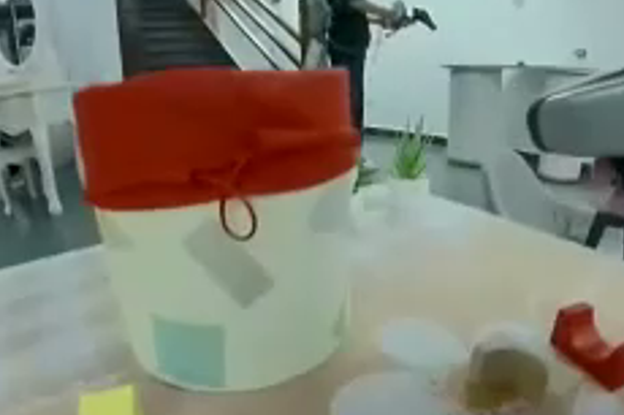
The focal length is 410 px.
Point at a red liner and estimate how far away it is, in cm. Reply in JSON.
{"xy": [215, 139], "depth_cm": 18.5}
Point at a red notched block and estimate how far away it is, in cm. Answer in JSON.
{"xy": [603, 356], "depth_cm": 22.8}
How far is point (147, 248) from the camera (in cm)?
21.4
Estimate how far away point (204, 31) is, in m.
4.149
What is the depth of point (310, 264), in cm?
23.8
